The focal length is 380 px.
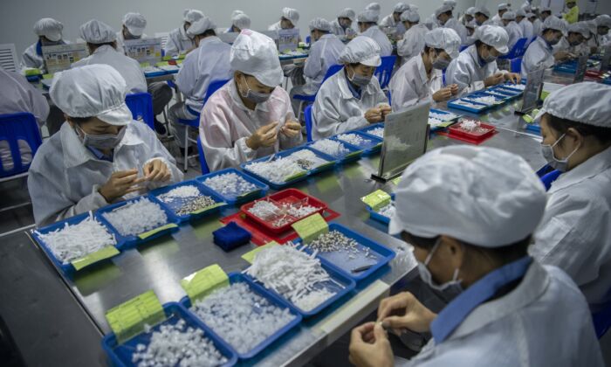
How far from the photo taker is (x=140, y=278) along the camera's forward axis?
125 centimetres

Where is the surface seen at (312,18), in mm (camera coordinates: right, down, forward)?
(165, -4148, 9562)

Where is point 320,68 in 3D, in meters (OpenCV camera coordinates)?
(0.21, -1.57, 5.20)

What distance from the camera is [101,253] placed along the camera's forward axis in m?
1.29

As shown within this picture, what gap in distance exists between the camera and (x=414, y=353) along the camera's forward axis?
83.4 inches

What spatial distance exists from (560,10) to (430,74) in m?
11.5

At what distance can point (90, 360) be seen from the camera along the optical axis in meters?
0.97

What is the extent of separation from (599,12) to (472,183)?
15888 millimetres

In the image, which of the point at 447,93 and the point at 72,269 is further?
the point at 447,93

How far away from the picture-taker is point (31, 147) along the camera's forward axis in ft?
9.04

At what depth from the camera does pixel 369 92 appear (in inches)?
121

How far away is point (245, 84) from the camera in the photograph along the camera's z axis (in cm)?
223

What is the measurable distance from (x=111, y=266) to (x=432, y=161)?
3.66 feet

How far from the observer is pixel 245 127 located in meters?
2.41

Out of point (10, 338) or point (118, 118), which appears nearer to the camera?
point (10, 338)

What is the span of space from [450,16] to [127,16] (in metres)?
7.32

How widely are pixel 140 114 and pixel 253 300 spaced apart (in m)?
2.52

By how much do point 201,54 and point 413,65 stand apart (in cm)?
217

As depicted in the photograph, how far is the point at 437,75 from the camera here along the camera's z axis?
3.71m

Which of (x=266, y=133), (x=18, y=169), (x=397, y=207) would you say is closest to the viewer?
(x=397, y=207)

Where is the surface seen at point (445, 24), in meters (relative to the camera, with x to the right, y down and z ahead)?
(3.31, -3.75, 8.97)

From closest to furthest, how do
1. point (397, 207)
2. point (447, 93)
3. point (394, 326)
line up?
1. point (397, 207)
2. point (394, 326)
3. point (447, 93)

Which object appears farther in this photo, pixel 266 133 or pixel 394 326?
pixel 266 133
